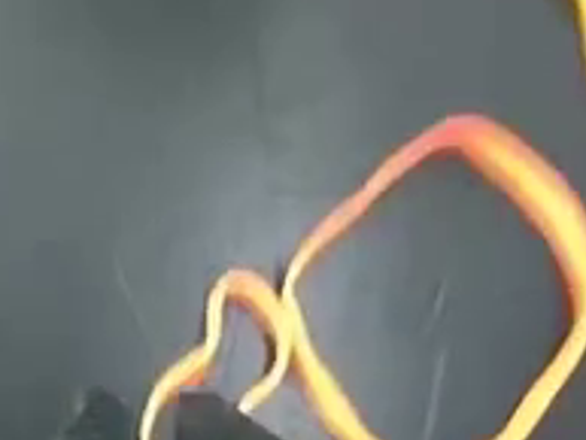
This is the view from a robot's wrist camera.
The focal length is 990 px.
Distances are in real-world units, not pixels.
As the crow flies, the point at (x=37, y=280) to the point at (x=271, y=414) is 49 mm.
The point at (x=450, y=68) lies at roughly 206 mm from the camera.
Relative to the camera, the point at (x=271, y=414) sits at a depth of 181 mm.
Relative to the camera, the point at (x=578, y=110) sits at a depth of 209 mm.
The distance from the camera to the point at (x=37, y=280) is 179 mm.
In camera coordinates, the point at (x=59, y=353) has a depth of 176 mm.
